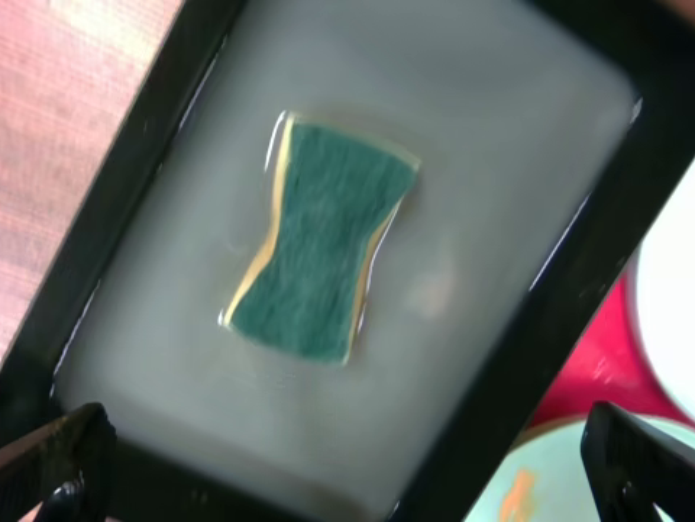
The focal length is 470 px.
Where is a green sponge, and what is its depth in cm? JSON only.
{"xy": [343, 174], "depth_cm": 17.5}
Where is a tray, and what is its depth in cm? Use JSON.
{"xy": [177, 483], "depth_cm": 21.1}
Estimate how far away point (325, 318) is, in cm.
18.5
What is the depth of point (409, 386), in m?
0.223
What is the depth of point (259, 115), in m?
0.195
